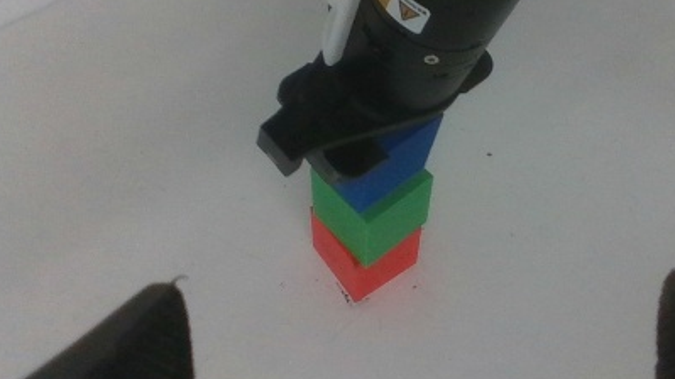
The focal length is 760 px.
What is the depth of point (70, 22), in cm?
62.8
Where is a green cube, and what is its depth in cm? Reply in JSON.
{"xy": [369, 230], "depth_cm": 42.0}
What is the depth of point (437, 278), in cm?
50.3
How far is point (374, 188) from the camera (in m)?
0.399
